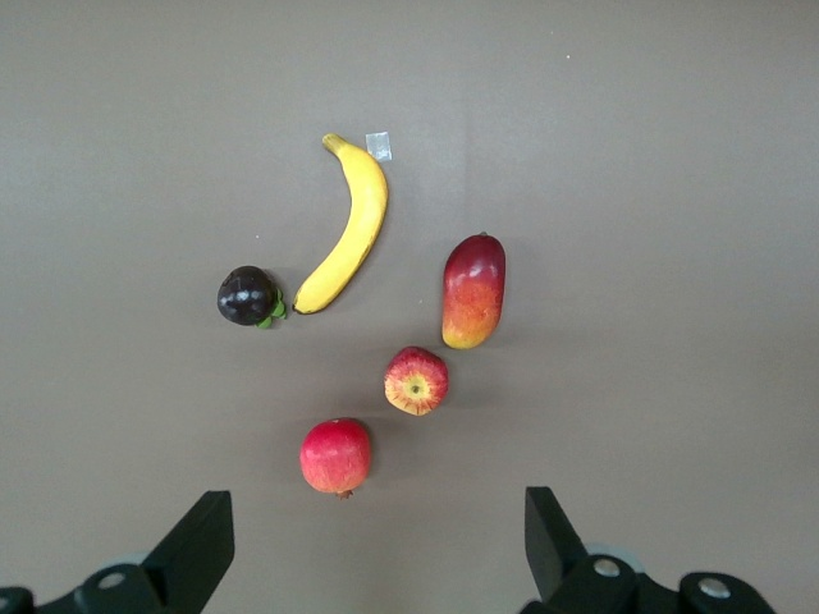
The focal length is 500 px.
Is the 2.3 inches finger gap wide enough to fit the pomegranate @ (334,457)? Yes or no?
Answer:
No
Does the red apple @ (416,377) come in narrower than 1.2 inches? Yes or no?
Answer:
No
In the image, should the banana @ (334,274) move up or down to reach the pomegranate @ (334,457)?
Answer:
down
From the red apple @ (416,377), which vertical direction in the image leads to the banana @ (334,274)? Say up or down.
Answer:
up
